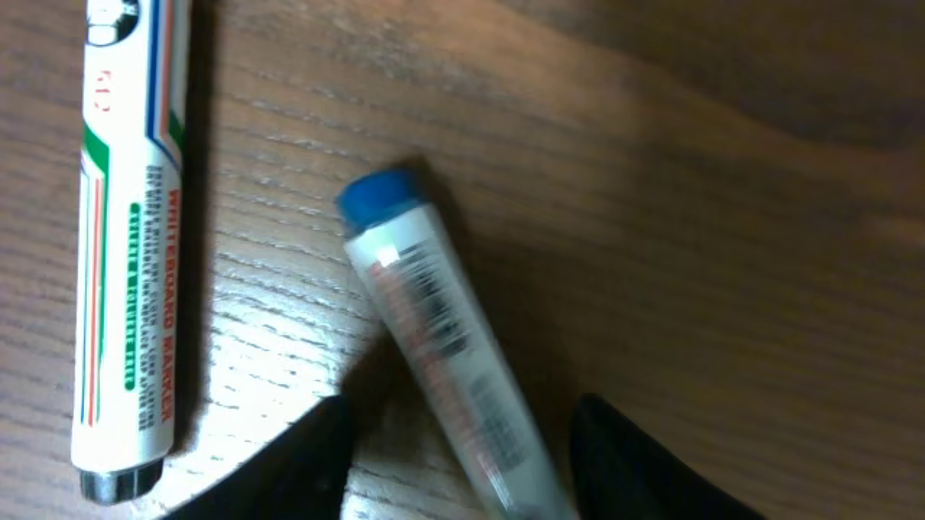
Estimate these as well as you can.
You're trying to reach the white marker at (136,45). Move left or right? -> Left.
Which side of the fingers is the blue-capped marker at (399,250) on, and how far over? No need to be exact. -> 1 centimeter to the left.
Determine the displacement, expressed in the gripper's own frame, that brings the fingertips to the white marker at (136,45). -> You'd move 5.4 cm to the left, 7.1 cm up and 1.3 cm forward.
